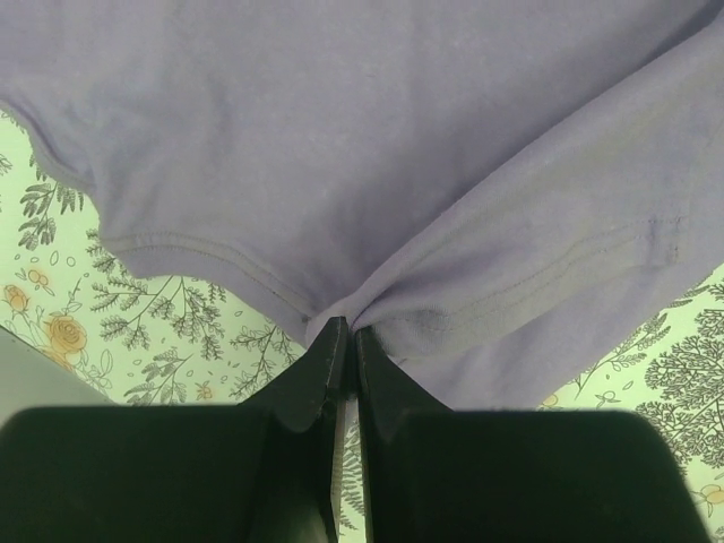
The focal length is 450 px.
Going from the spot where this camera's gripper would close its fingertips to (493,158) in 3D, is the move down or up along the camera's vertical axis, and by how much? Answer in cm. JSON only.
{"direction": "up", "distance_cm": 7.1}

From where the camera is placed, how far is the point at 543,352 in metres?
0.23

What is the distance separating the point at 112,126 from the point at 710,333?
31.7 cm

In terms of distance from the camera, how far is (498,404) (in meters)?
0.25

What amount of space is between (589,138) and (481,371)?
0.421ft

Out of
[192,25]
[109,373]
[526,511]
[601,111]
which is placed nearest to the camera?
[526,511]

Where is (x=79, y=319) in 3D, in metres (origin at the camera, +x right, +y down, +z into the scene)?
(-0.176, 0.028, 0.283)

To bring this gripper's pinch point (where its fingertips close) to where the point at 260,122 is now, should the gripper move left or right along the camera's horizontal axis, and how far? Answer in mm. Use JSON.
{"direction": "left", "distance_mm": 43}

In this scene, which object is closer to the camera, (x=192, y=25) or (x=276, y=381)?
(x=276, y=381)

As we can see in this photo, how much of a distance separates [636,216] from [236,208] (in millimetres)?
192

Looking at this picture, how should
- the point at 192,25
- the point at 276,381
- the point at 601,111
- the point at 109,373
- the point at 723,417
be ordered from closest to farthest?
1. the point at 276,381
2. the point at 601,111
3. the point at 192,25
4. the point at 723,417
5. the point at 109,373

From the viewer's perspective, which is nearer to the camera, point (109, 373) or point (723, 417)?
point (723, 417)

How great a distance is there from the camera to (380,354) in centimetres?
10.9

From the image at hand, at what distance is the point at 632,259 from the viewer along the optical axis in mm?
206

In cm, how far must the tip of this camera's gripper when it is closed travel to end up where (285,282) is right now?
10.2

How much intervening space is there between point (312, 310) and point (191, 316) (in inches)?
3.02

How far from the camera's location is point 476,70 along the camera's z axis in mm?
188

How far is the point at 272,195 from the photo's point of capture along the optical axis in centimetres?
22.7

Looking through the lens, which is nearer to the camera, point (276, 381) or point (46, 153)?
point (276, 381)

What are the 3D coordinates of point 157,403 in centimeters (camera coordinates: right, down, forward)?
(-13.3, 8.7, 29.9)

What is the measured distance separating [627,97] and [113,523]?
0.21 m

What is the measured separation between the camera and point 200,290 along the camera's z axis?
257 millimetres

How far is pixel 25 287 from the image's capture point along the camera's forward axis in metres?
0.28

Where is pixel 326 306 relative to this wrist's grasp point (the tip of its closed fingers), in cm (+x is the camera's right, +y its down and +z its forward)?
(-1.3, -0.1, 9.6)

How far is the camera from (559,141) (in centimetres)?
18.1

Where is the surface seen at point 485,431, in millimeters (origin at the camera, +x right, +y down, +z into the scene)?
(10, 11, 32)

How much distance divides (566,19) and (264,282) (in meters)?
0.19
